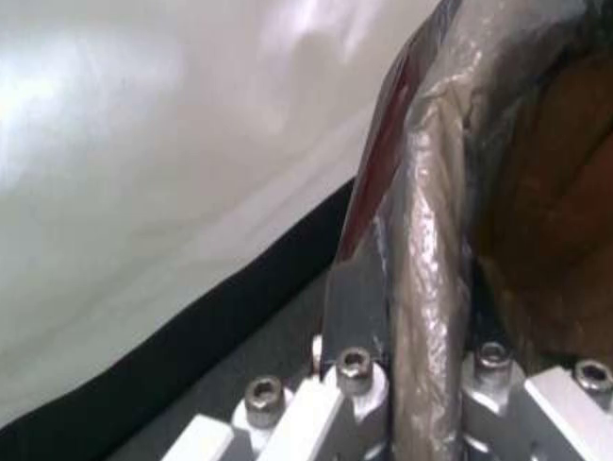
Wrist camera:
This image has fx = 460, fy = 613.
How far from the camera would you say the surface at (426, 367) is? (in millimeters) Roughly 96 millimeters.
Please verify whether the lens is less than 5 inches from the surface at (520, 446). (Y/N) Y.
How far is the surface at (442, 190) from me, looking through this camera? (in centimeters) Roughly 10.5 centimeters.
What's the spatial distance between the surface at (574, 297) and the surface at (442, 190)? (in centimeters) Roughly 15.6 centimeters.
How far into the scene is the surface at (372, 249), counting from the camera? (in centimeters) Roughly 12.3 centimeters.
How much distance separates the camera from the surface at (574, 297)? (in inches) Roughly 8.6 inches.
